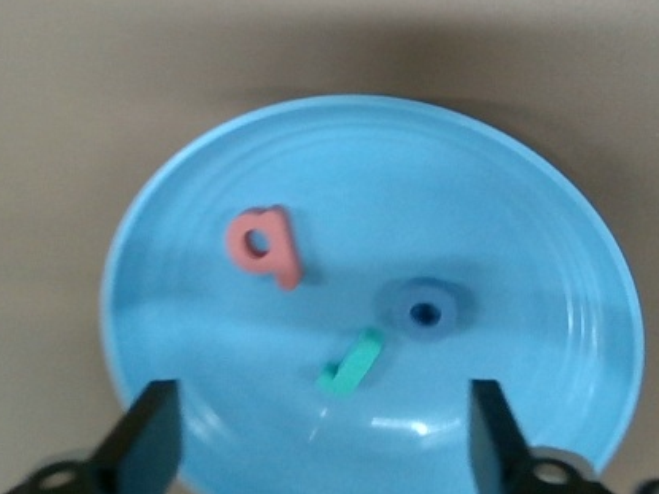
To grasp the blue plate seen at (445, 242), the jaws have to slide right.
